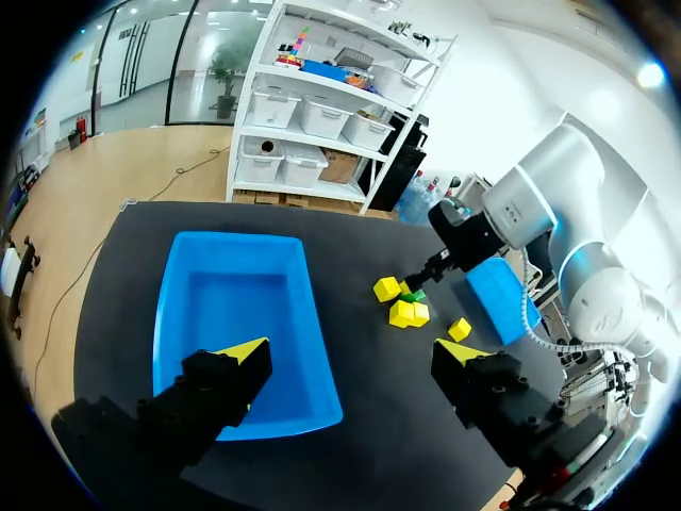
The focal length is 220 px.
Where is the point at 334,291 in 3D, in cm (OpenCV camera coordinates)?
(-2.6, 4.9, 35.2)

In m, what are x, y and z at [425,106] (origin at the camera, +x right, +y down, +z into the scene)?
(0.732, -1.518, 1.752)

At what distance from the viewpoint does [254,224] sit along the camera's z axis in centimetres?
37.6

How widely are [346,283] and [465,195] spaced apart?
3074 millimetres

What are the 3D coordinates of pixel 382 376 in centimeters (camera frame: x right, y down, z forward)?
(4.4, 16.2, 28.3)

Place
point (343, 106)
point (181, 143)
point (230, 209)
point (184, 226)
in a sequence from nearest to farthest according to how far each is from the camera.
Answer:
point (184, 226), point (230, 209), point (343, 106), point (181, 143)

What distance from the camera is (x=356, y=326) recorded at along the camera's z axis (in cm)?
32.4

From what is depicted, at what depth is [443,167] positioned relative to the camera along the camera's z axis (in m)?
2.360

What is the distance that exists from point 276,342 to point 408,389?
0.198 m

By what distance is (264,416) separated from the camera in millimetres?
190

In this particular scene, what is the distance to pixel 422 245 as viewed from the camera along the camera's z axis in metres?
0.562

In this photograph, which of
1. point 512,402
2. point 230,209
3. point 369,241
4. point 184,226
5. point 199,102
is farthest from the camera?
point 199,102

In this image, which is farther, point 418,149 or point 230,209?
point 418,149

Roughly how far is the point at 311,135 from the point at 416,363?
1.369 metres

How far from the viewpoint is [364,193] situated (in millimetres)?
1891

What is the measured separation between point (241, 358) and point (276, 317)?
0.207 metres

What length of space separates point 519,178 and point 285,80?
5.843 feet

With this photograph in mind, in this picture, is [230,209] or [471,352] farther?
[230,209]

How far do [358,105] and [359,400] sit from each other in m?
1.977

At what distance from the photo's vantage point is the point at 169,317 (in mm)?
173

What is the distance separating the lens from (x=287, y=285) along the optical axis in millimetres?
311

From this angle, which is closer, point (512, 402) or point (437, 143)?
point (512, 402)

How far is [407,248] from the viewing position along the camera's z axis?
0.518 meters
